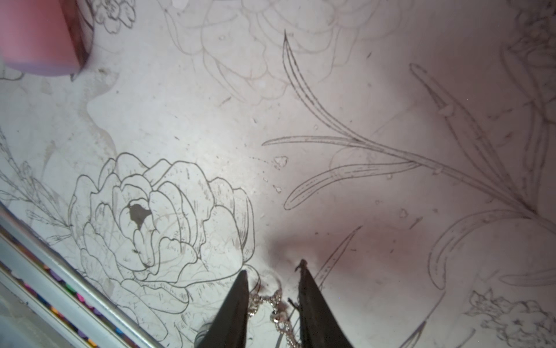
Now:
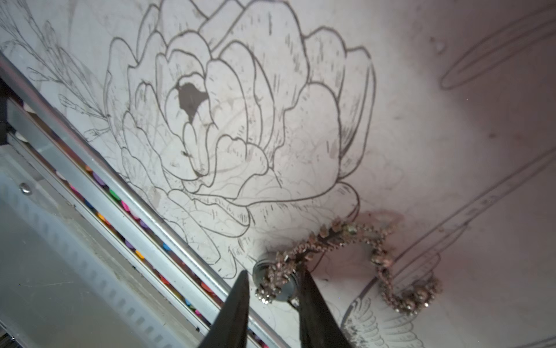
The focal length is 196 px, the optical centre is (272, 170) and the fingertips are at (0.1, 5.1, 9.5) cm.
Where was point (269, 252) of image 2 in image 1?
[206, 322]
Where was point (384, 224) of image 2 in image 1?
[277, 290]
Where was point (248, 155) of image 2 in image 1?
[182, 250]
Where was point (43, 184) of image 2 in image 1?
out of view
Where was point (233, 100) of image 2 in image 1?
[169, 215]
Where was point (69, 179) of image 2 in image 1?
[24, 278]
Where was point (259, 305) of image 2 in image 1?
out of view
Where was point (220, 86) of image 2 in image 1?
[159, 206]
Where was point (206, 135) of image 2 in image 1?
[151, 238]
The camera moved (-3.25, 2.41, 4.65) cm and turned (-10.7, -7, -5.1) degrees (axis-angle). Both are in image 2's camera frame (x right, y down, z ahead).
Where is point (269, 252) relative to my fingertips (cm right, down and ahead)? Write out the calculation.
Match in image 1: (206, 322)
Lens distortion: small
Corrected for the turn = (206, 322) rotated by (10.7, 7, 5.1) degrees = (228, 262)
Parallax in x = 228 - 269 = -41 px
Pixels from centre = 228 - 272 = -44 px
Depth = (focal length * move right - pixels from centre * move ahead) / parallax = (196 * (-3.25) - (-44) * 4.65) / (-41) = (-637 - (-204.6)) / (-41) = -432.4 / (-41) = 10.5 cm
Right of the camera: about -0.2 cm
Down from the camera: about 4.1 cm
From the fingertips = (right, down, depth) - fingertips = (-0.2, 4.1, 10.5) - (0.1, 5.1, 9.5) = (-0.3, -1.0, 1.0) cm
Would the fingertips close on that exact spot? maybe
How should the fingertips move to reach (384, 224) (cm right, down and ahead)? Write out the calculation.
Match in image 1: (277, 290)
Lens distortion: small
Corrected for the turn = (277, 290) rotated by (10.7, 7, 5.1) degrees = (291, 246)
Parallax in x = 291 - 384 = -93 px
Pixels from centre = 291 - 272 = 19 px
Depth = (focal length * move right - pixels from centre * move ahead) / parallax = (196 * (-3.25) - 19 * 4.65) / (-93) = (-637 - 88.35) / (-93) = -725.35 / (-93) = 7.8 cm
Right of the camera: about 4.5 cm
Down from the camera: about 2.0 cm
From the fingertips = (right, down, depth) - fingertips = (4.5, 2.0, 7.8) - (0.1, 5.1, 9.5) = (4.4, -3.1, -1.7) cm
Would the fingertips close on that exact spot? no
